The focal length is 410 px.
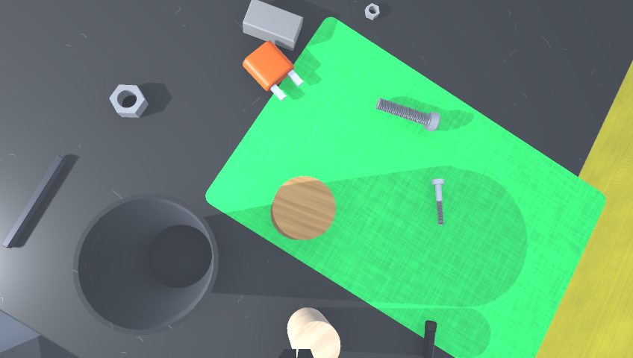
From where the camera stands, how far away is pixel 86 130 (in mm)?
368

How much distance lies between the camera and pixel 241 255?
1.213 ft

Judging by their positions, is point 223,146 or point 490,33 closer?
point 223,146

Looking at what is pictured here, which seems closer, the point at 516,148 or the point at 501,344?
the point at 501,344

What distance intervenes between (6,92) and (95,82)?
2.91 inches

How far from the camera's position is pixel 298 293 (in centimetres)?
37.2

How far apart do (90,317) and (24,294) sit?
0.186 feet

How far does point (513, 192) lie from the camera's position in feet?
1.357

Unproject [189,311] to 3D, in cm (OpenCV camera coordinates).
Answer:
(-7.9, 8.2, 25.5)

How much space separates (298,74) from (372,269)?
0.200m

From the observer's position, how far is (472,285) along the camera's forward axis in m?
0.394

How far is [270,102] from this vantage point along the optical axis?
0.393 metres

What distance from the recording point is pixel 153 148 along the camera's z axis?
0.373m

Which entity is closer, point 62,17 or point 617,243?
point 62,17

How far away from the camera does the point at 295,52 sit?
0.405 m

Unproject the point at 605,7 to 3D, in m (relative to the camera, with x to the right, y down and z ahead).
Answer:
(0.324, -0.192, 0.462)

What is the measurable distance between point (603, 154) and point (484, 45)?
634mm
